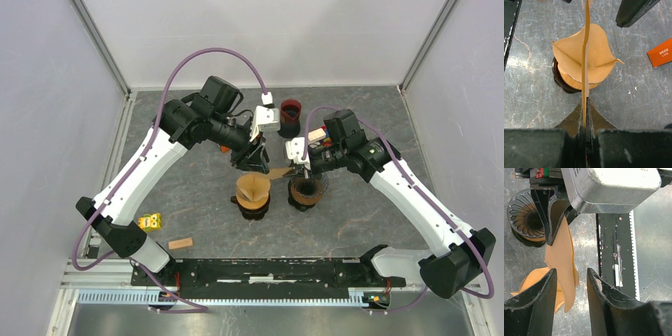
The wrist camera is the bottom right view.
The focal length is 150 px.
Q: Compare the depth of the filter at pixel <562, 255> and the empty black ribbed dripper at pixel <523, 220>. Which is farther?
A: the empty black ribbed dripper
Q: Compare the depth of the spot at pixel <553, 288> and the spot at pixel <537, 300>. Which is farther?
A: the spot at pixel <553, 288>
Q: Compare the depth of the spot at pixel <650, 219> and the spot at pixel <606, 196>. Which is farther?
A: the spot at pixel <650, 219>
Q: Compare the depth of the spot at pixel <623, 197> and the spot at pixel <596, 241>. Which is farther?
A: the spot at pixel <596, 241>
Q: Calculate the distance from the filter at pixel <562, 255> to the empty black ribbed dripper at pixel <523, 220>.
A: ~0.216 m
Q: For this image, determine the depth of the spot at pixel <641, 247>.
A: ~0.536 m
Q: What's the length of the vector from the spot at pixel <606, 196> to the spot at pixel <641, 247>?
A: ~0.498 m
